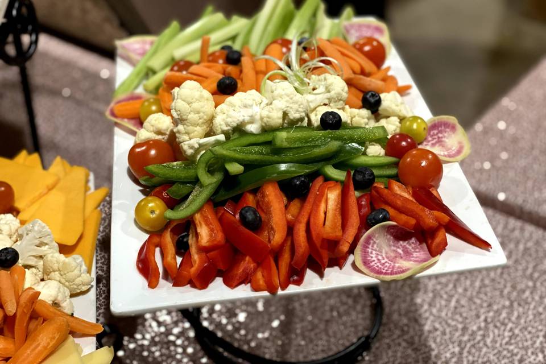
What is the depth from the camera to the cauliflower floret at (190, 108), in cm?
49.6
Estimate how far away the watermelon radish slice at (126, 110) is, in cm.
59.0
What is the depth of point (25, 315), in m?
0.423
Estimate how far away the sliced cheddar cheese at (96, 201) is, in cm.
56.3
